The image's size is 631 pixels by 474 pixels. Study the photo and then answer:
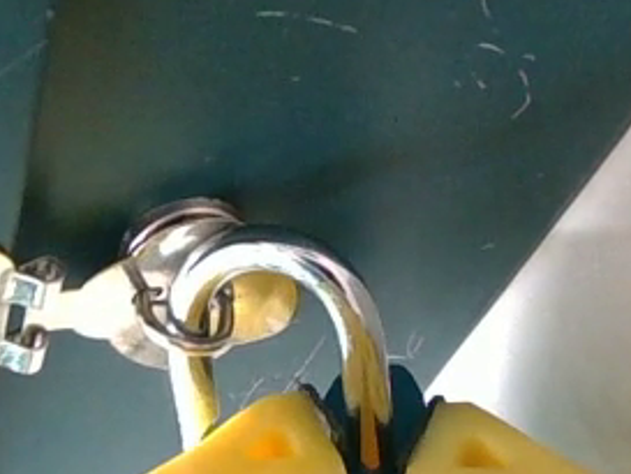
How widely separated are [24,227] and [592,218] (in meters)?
0.059

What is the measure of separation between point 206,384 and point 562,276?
0.042 m

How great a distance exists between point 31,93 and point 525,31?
4.1 centimetres

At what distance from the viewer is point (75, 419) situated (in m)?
0.111

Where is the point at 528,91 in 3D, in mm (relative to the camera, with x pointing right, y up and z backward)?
(20, 14, -83)

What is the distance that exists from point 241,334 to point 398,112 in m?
0.030

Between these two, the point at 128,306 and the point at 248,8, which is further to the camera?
the point at 128,306

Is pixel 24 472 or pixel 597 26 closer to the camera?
pixel 597 26

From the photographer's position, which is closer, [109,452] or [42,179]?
[42,179]

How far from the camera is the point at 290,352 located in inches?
4.34

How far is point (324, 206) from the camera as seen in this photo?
89 millimetres

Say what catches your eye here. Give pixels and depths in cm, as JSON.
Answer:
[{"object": "padlock shackle", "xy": [299, 267], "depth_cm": 8.3}]

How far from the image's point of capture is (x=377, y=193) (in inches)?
3.54

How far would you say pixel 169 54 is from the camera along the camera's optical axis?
0.225 ft

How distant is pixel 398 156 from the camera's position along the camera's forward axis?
0.281 ft

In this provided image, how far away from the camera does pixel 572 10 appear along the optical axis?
75 millimetres

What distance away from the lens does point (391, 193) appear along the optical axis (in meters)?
0.090

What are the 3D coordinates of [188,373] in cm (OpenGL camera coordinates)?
(-1.3, -1.3, -9.4)
